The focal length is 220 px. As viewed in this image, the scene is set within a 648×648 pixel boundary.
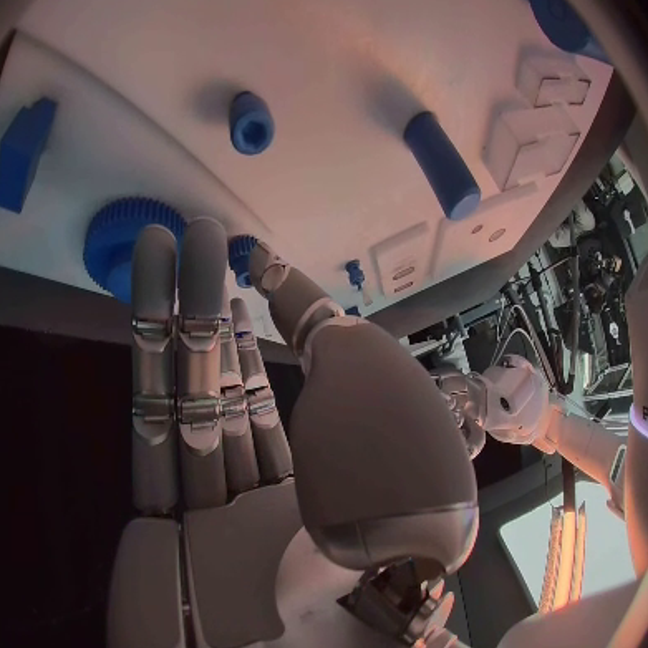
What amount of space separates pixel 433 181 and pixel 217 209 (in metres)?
0.099

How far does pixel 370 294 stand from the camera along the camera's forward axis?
274 millimetres

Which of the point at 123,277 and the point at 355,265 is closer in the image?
the point at 123,277

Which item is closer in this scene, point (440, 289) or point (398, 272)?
point (398, 272)

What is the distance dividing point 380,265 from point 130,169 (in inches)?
7.46

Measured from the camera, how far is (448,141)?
74mm

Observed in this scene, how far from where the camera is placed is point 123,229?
0.230 feet

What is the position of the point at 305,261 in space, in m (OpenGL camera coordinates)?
(-0.014, 0.039, -0.170)

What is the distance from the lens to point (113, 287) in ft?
0.266

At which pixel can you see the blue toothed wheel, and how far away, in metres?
(126, 237), 0.073 metres

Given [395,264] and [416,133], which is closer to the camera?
[416,133]

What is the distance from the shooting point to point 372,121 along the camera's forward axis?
0.253 feet

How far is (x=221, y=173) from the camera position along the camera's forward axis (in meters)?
0.074

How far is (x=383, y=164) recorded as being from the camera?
9.9 cm

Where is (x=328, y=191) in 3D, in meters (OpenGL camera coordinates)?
(0.003, 0.053, -0.105)

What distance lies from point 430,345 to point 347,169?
5.483 ft

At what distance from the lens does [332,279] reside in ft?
0.695

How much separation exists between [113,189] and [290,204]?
8.2cm
